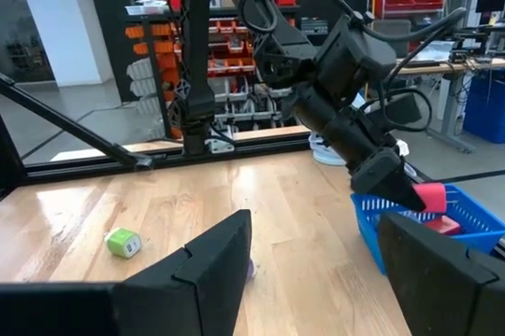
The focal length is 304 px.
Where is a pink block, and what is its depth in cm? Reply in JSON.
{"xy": [432, 198], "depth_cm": 36.7}
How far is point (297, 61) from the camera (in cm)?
35.5
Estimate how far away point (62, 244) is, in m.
0.436
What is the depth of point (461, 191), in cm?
40.8
